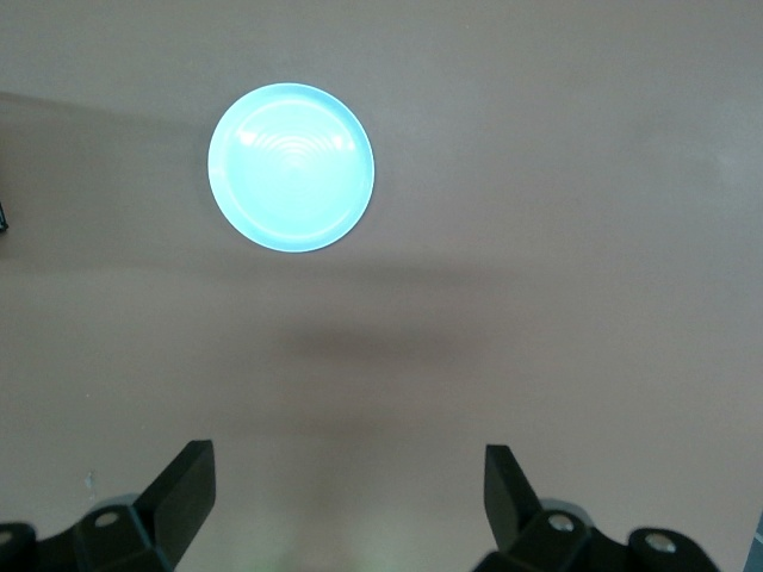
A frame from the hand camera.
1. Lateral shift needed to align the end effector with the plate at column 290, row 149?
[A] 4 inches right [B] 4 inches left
B
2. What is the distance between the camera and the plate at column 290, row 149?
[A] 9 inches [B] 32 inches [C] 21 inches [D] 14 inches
C
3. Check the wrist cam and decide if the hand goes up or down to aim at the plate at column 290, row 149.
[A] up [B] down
A
